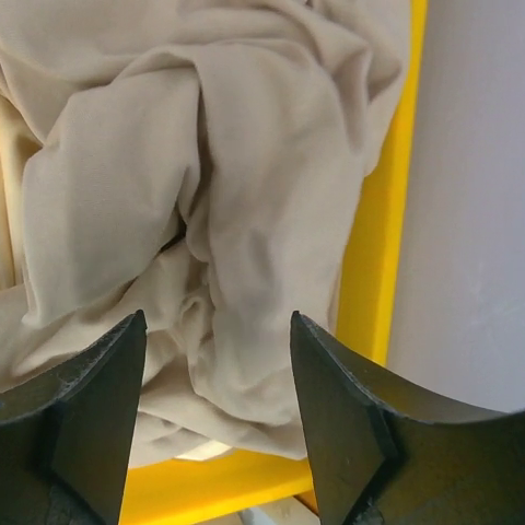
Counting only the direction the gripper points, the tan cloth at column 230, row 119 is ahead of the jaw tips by five centimetres.
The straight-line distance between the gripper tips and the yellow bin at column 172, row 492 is fifteen centimetres.
